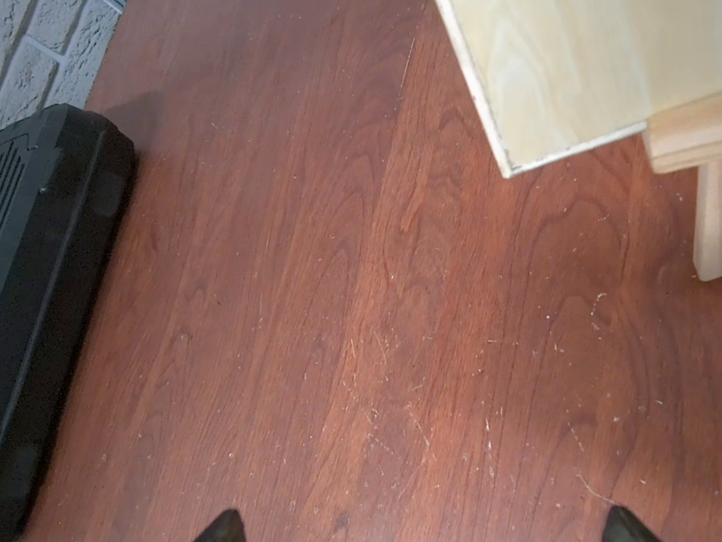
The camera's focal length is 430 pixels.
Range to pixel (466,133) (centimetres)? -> 24.9 centimeters.
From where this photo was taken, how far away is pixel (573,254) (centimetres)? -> 19.1 centimeters.
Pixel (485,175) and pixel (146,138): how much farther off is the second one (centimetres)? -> 25.7 centimeters.
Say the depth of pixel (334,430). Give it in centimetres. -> 24.4 centimeters.
